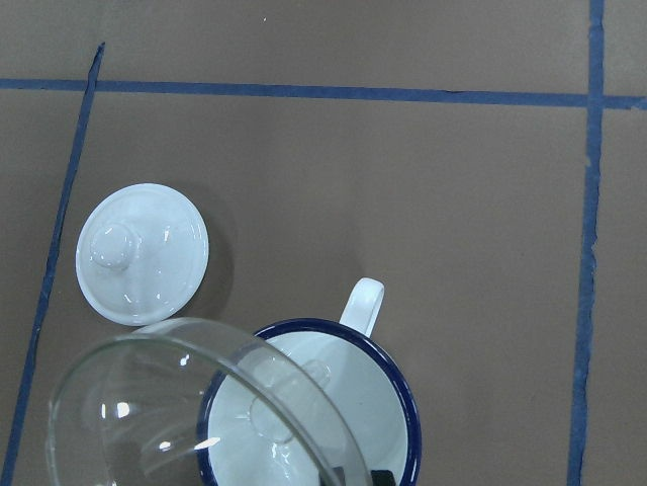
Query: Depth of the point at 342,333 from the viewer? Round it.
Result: roughly 23 centimetres
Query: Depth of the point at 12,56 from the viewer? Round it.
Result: roughly 43 centimetres
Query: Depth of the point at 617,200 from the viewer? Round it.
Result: roughly 31 centimetres
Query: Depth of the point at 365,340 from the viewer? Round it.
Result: roughly 23 centimetres
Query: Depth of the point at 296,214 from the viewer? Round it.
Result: roughly 35 centimetres
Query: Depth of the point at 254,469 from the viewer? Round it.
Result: roughly 24 centimetres
